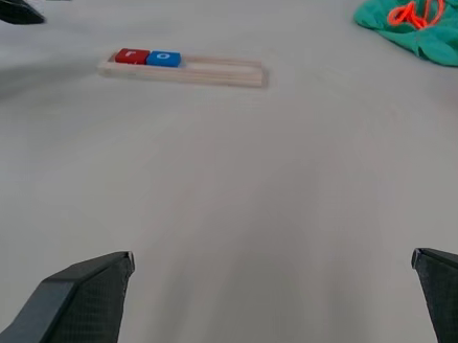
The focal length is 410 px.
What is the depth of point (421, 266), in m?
0.10
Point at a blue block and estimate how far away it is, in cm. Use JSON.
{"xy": [167, 59], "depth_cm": 44.0}
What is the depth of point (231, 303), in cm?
21.9
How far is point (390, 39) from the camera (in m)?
0.61
